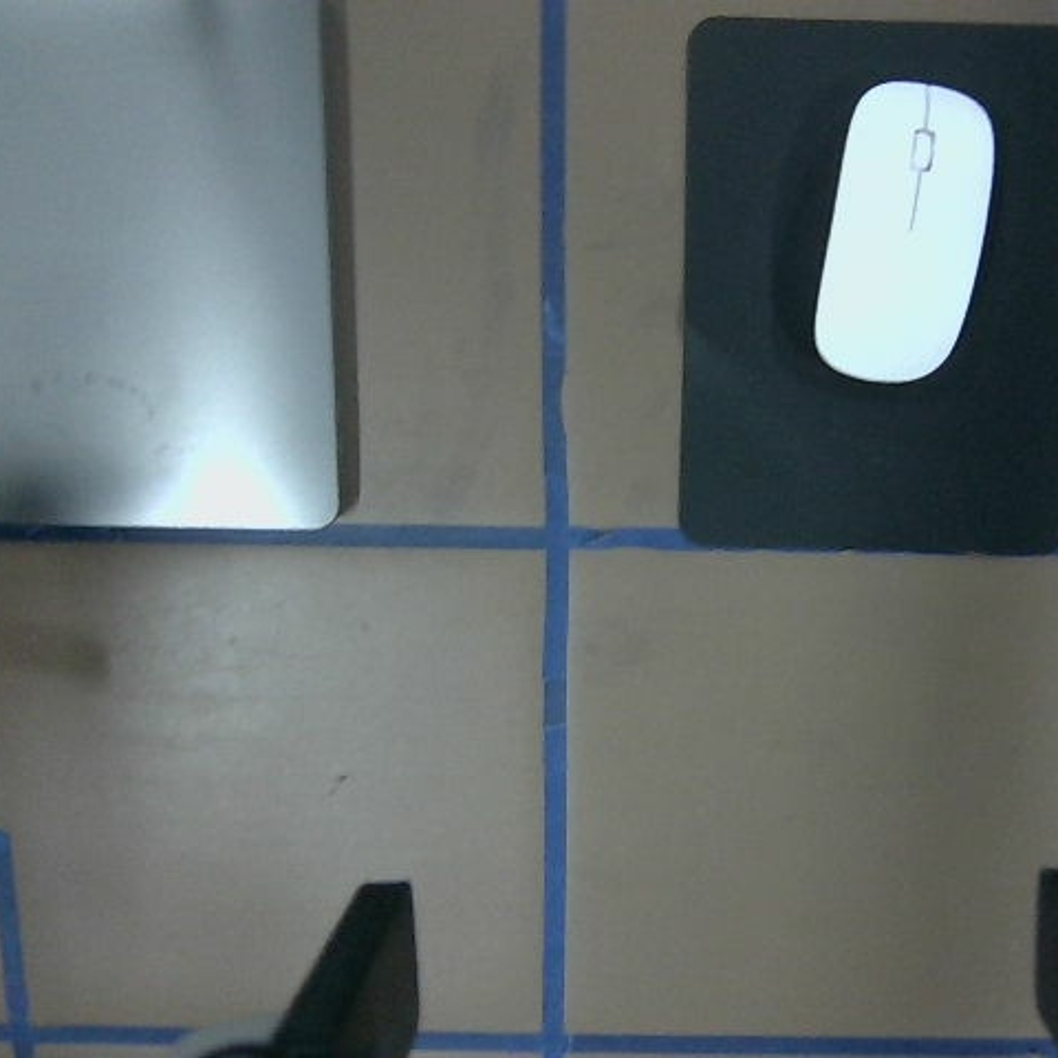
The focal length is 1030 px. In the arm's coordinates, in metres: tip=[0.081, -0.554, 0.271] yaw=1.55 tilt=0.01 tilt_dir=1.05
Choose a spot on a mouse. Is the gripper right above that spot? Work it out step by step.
Mouse: pixel (920, 153)
Where the gripper would land: (667, 589)
Gap right in the picture ≈ 0.098 m
Gap up in the picture ≈ 0.169 m
Picture right, in the arm's axes = (cos(yaw), sin(yaw)) = (cos(1.55), sin(1.55)) = (0.021, 1.000)
Picture up, in the arm's axes = (-sin(yaw), cos(yaw)) = (-1.000, 0.021)
Move = gap right × picture right + gap up × picture up = 0.098 × (0.021, 1.000) + 0.169 × (-1.000, 0.021) = (-0.167, 0.102) m
Target = tip + move = (0.081, -0.554) + (-0.167, 0.102) = (-0.086, -0.452) m
Distance to move = √((-0.167)² + 0.102²) = 0.196 m
Lined up (within 0.02 m)? 0.196 ≥ 0.02, so no
